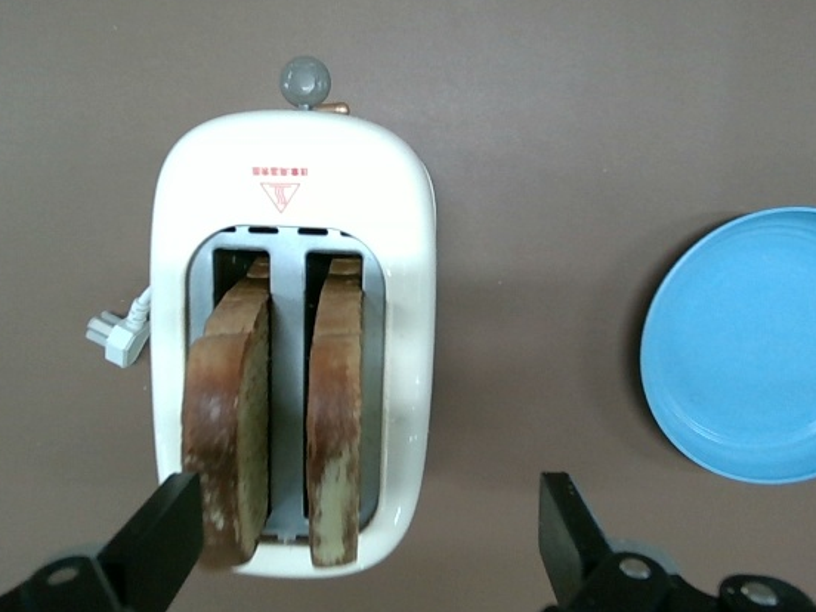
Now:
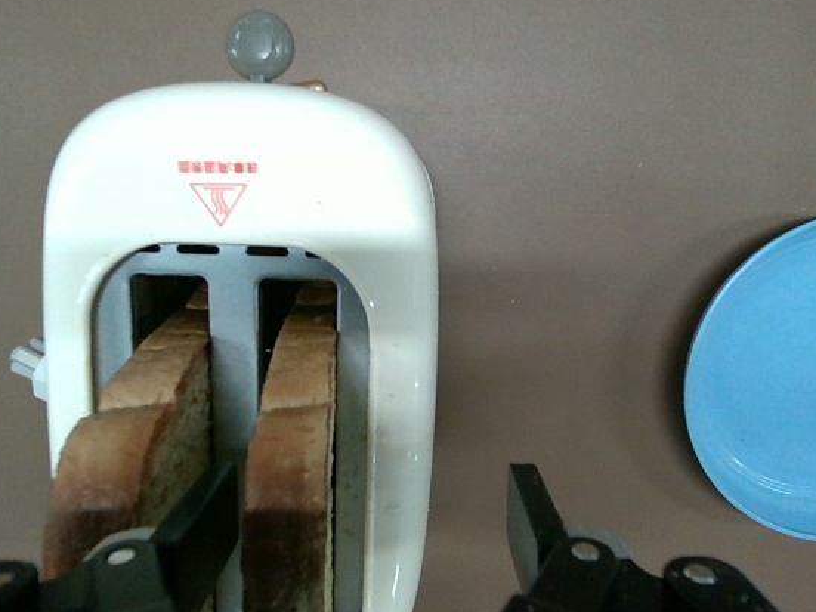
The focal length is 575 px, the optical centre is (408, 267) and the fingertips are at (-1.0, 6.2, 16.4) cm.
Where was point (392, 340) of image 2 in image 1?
[402, 299]
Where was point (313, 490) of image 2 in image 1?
[352, 380]
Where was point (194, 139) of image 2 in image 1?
[263, 151]
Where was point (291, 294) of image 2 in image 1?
[326, 267]
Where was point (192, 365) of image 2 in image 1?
[261, 311]
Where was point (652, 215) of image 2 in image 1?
[614, 211]
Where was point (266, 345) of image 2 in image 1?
[311, 300]
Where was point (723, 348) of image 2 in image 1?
[673, 322]
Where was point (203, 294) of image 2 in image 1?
[260, 266]
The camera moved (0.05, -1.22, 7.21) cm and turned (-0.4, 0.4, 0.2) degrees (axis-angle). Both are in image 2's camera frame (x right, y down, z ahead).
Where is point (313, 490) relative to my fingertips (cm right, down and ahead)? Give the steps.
Match in image 1: (352, 380)
Lens distortion: small
Corrected for the turn = (352, 380) rotated by (0.4, -0.4, -0.2) degrees = (348, 376)
Shift in y = 376 - 490 = -114 px
Pixels from centre = 376 - 267 = 109 px
Depth = (focal length · move down - pixels from centre · move ahead) / shift = (575 · (-1.22) - 109 · 7.21) / (-114) = (-701.5 - 785.89) / (-114) = -1487.39 / (-114) = 13.0 cm
Right of the camera = (x - centre x) · depth / focal length = (313 - 408) · 13.0 / 575 = -2.1 cm
Down from the camera = (y - centre y) · depth / focal length = (490 - 267) · 13.0 / 575 = 5.0 cm
Offset = (right, down, depth) - fingertips = (-2.1, 5.0, 13.0) - (-1.0, 6.2, 16.4) = (-1.1, -1.2, -3.4) cm
Would the fingertips close on that exact spot? maybe
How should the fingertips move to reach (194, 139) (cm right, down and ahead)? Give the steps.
Match in image 1: (263, 151)
Lens distortion: small
Corrected for the turn = (263, 151) rotated by (0.4, -0.4, -0.2) degrees = (258, 147)
Shift in x = 258 - 194 = 64 px
Pixels from centre = 258 - 408 = -150 px
Depth = (focal length · move right - pixels from centre · move ahead) / shift = (575 · 0.05 - (-150) · 7.21) / 64 = (28.75 - (-1081.5)) / 64 = 1110.25 / 64 = 17.3 cm
Right of the camera = (x - centre x) · depth / focal length = (194 - 408) · 17.3 / 575 = -6.4 cm
Down from the camera = (y - centre y) · depth / focal length = (139 - 267) · 17.3 / 575 = -3.9 cm
Offset = (right, down, depth) - fingertips = (-6.4, -3.9, 17.3) - (-1.0, 6.2, 16.4) = (-5.4, -10.1, 0.9) cm
Would the fingertips close on that exact spot? no
